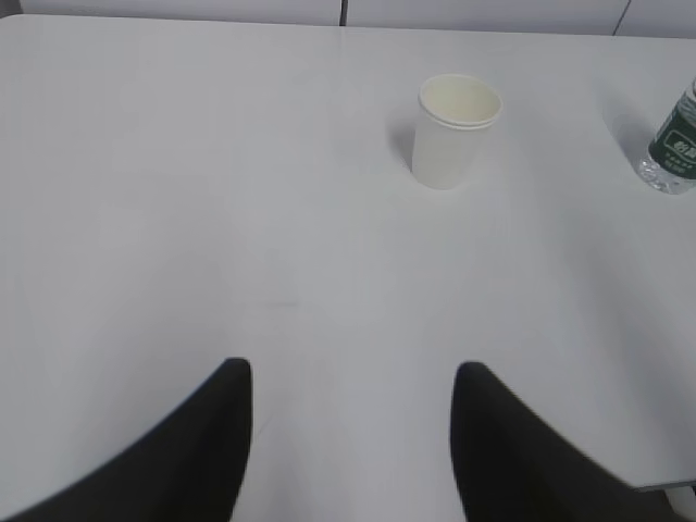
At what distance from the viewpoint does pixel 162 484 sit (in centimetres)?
7.2

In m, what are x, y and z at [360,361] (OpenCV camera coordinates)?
(0.009, 0.084, 0.381)

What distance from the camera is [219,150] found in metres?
0.511

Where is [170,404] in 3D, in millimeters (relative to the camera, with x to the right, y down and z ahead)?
(-116, 104, 349)

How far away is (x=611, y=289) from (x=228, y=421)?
42.2 centimetres

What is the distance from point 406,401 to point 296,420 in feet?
0.247

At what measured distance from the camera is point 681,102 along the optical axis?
49.5 cm

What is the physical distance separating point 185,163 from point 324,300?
195 millimetres

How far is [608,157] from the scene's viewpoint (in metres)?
0.560

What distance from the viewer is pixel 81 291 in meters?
0.396

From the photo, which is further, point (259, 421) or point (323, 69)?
point (323, 69)

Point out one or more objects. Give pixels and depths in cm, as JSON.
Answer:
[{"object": "bottle", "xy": [676, 147], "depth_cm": 50.1}, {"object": "paper cup", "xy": [455, 129], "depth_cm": 43.7}]

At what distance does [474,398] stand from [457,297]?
0.331m

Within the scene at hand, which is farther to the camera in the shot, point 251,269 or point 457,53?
point 457,53

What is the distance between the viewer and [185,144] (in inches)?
20.14

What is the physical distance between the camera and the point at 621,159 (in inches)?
22.03

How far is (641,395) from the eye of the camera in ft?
1.264

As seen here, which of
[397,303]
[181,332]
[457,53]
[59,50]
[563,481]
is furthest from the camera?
[457,53]
